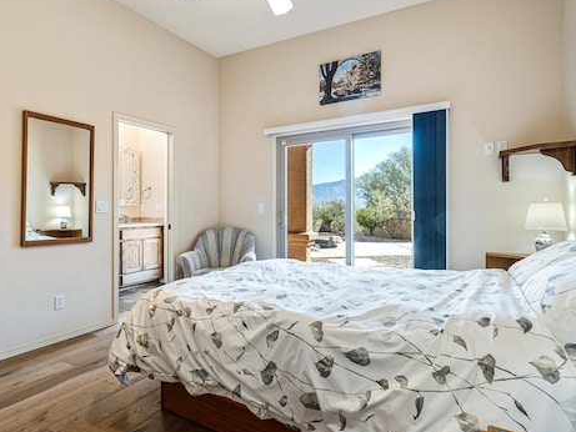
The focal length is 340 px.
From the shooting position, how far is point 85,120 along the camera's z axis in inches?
119

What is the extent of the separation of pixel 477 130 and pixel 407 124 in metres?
0.64

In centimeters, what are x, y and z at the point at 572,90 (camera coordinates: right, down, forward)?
(217, -97, 288)

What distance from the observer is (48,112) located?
2.73 metres

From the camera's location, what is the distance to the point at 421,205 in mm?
3634

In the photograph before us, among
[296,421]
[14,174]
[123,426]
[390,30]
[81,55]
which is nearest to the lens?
[296,421]

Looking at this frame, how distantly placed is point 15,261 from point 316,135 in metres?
3.26

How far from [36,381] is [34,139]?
1851mm

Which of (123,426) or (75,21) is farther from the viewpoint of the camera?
(75,21)

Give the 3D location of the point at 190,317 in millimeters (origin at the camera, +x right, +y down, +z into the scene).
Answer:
(-484, 500, 1653)

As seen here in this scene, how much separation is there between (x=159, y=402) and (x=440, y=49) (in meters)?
3.87

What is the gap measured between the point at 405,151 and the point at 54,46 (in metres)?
3.48

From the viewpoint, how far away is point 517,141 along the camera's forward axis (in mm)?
3264

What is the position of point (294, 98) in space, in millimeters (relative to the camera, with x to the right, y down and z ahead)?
(55, -1438, 4232)

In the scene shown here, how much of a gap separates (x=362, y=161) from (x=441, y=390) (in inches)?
123

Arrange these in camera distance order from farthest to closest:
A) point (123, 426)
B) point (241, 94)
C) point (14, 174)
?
point (241, 94)
point (14, 174)
point (123, 426)

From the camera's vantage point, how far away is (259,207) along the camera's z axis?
174 inches

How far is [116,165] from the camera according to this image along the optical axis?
3.32 meters

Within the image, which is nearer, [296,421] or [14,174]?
[296,421]

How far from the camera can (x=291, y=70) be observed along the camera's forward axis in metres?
4.24

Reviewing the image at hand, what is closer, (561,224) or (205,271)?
(561,224)

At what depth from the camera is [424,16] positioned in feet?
11.8

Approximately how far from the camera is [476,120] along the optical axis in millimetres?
3412
